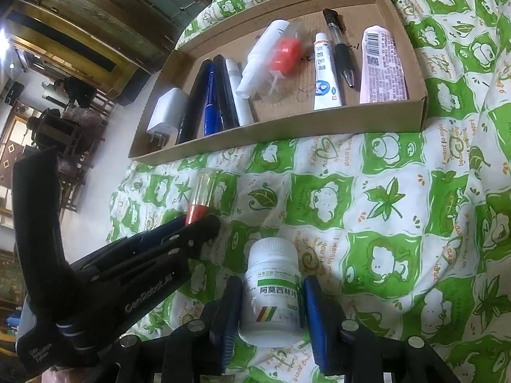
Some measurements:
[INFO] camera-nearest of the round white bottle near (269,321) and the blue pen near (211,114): the round white bottle
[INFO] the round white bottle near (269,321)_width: 2.8 cm
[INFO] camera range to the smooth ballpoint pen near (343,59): 13.9 cm
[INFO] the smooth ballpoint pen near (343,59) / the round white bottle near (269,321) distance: 19.0 cm
